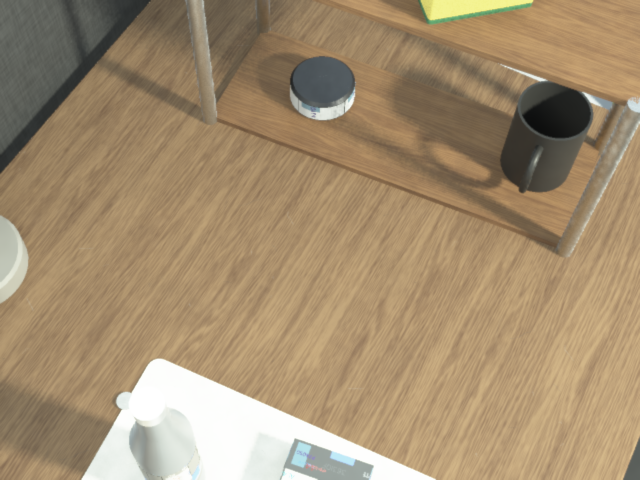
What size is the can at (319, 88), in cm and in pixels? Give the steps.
True span ≈ 8.2 cm
Edge pixels: (290, 88), (354, 88)
Apparent span = 354 − 290 = 64 px
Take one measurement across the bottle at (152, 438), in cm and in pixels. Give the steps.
True span ≈ 5.8 cm
Edge pixels: (130, 446), (191, 427)
Apparent span = √((191 − 130)² + (446 − 427)²) = 64 px
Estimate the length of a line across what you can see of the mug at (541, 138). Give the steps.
True span ≈ 8.6 cm
Edge pixels: (509, 128), (578, 151)
Apparent span = √((578 − 509)² + (151 − 128)²) = 73 px
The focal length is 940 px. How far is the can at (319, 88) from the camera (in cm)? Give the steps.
Depth = focal length × true span / apparent span = 940 × 8.2 / 64 = 120.4 cm
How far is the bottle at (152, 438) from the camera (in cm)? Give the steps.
Depth = focal length × true span / apparent span = 940 × 5.8 / 64 = 85.2 cm
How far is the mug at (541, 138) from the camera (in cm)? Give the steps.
Depth = focal length × true span / apparent span = 940 × 8.6 / 73 = 110.7 cm
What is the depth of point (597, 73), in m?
0.92
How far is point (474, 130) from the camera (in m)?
1.22
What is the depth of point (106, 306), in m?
1.10
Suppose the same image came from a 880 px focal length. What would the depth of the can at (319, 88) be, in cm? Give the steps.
Depth = focal length × true span / apparent span = 880 × 8.2 / 64 = 112.7 cm
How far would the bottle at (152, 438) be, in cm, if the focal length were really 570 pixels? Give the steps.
Depth = focal length × true span / apparent span = 570 × 5.8 / 64 = 51.7 cm
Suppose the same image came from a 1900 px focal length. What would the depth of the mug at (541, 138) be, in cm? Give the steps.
Depth = focal length × true span / apparent span = 1900 × 8.6 / 73 = 223.8 cm
